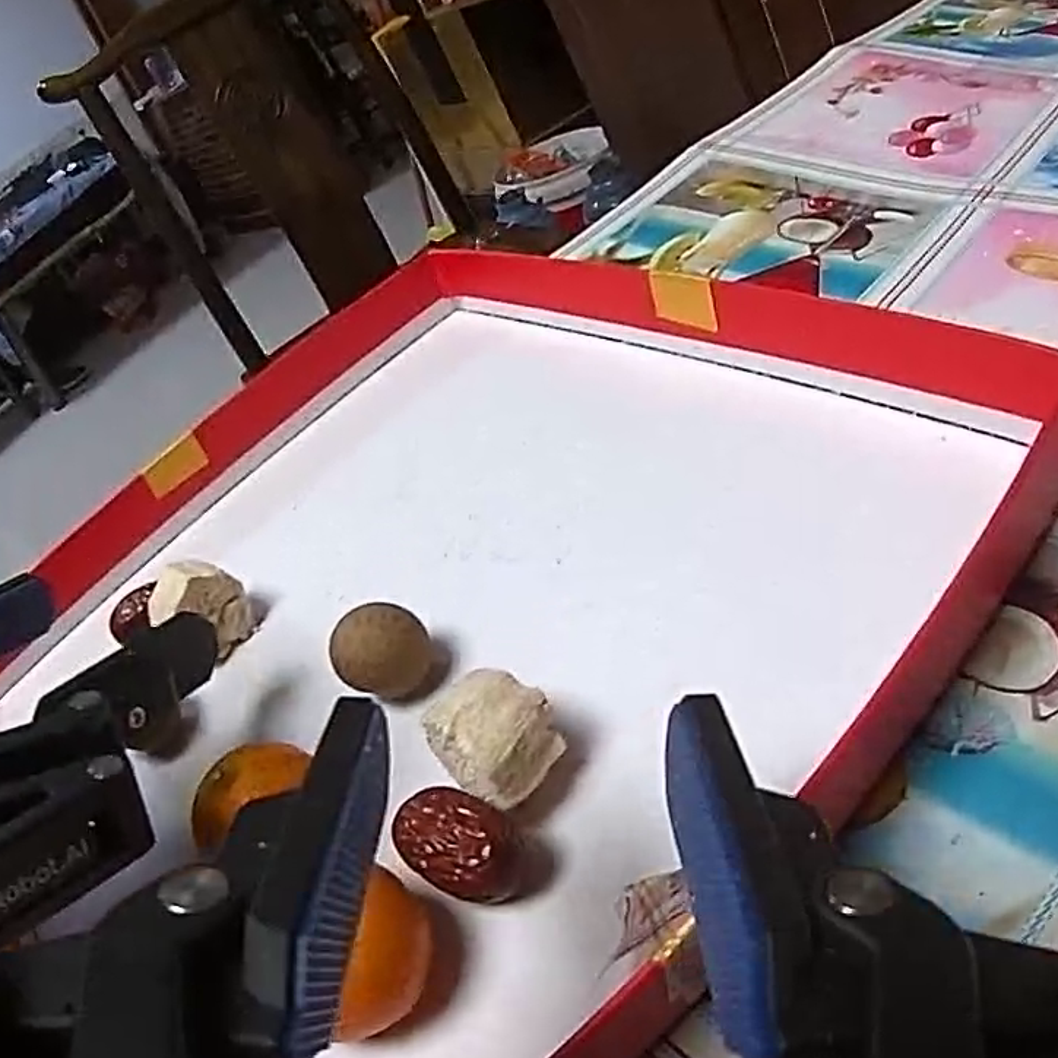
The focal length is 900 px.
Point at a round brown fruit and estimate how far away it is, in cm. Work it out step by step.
Position in the image: (380, 646)
Edge pixels: (332, 632), (432, 665)
Apparent size = √((432 − 332)² + (665 − 632)²) = 105 px
Real size ≈ 2.4 cm
Depth = focal length × real size ÷ apparent size = 900 × 2.4 ÷ 105 = 20.6 cm
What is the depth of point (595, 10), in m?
1.510
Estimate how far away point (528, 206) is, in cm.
173.2
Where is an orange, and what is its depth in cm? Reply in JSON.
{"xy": [387, 963], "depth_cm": 13.4}
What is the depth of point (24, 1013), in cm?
6.3
